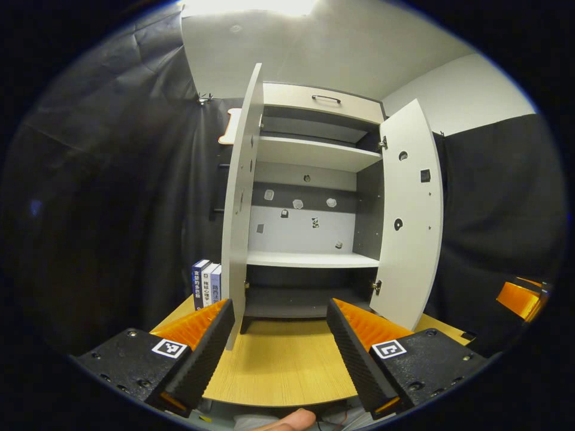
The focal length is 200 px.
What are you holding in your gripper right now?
Nothing

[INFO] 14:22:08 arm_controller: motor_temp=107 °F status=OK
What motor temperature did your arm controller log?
107 °F

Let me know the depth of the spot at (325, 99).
59.6 cm

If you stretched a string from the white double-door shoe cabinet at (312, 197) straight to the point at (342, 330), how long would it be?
79.3 cm

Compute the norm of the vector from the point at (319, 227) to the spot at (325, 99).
63.4 cm

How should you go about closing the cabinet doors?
Push each one gently inward on its hinges

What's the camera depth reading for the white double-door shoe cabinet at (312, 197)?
86.8 cm

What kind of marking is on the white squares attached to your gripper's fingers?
Black-and-white square tag patterns

